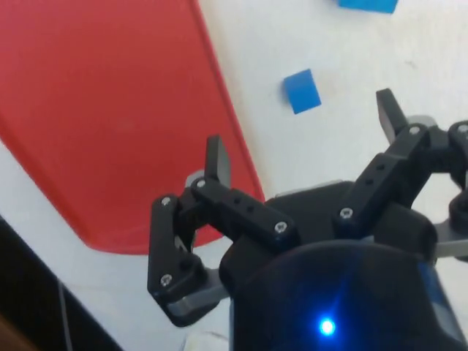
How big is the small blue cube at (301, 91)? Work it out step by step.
Physical span ≈ 3.8 cm
Endpoints: (295, 74), (308, 109)
Apparent span = sqrt((308 - 295)^2 + (109 - 74)^2) = 37 px
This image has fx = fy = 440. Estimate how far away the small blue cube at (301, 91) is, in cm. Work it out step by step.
Depth = focal length * physical span / apparent span = 440 * 3.8 / 37 = 45.2 cm
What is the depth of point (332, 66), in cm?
45.9
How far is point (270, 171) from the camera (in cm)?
55.4
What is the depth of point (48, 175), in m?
0.55
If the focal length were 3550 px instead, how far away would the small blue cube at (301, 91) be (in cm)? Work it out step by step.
Depth = focal length * physical span / apparent span = 3550 * 3.8 / 37 = 364.6 cm
